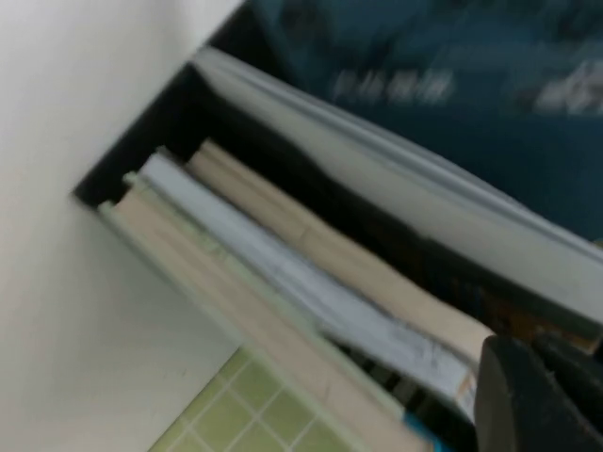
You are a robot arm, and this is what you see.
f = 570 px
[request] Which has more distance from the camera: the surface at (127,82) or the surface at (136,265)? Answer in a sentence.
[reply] The surface at (136,265), it's more distant.
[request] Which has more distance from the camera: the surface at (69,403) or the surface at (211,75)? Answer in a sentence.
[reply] The surface at (69,403), it's more distant.
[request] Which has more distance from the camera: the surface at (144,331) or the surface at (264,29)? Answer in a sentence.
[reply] The surface at (144,331), it's more distant.
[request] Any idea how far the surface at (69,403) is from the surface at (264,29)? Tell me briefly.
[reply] Roughly 11.3 in.
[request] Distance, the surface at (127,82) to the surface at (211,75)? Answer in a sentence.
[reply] That's roughly 1.8 in.
